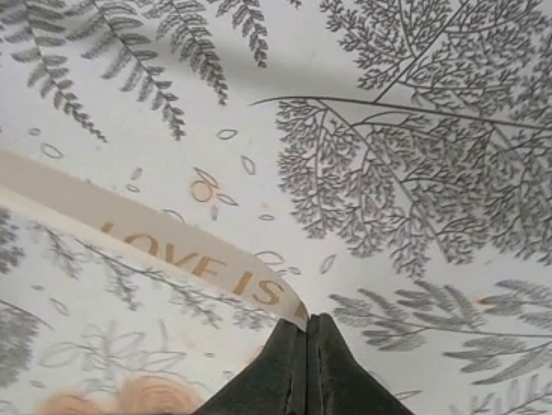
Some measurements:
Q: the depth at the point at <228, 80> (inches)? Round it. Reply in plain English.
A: The depth of the point at <228, 80> is 8 in.
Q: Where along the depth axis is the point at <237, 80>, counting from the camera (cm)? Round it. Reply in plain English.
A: The depth of the point at <237, 80> is 19 cm.
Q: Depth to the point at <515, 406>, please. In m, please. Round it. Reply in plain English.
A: The depth of the point at <515, 406> is 0.19 m.
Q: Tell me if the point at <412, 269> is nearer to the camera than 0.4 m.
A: yes
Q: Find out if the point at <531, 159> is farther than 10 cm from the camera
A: yes
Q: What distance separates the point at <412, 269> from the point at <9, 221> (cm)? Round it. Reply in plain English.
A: The distance of the point at <412, 269> from the point at <9, 221> is about 15 cm.
